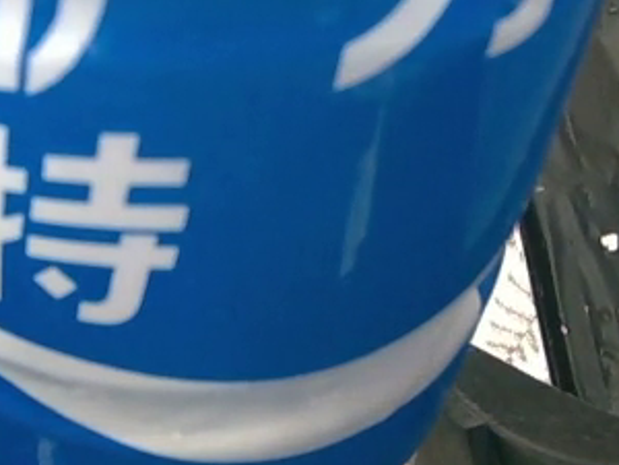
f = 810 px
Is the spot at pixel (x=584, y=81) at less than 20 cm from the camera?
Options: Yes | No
No
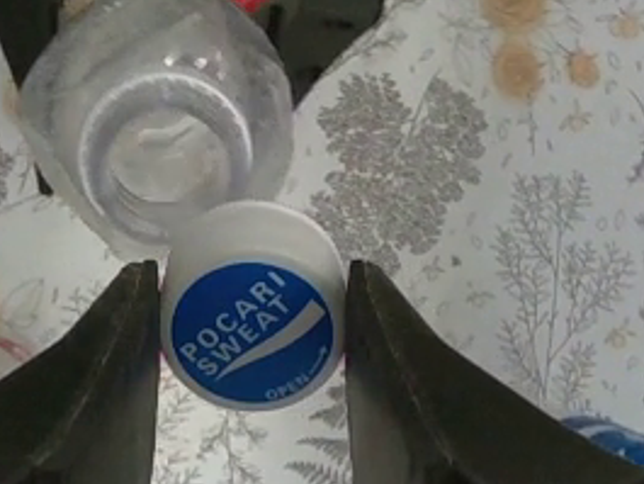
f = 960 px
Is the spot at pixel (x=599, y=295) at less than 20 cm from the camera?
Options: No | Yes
No
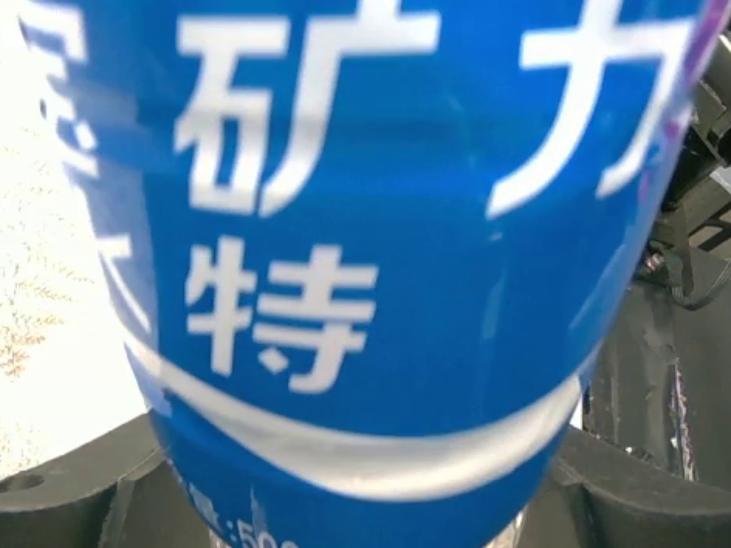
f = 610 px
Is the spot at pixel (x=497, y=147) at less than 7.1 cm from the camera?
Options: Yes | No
Yes
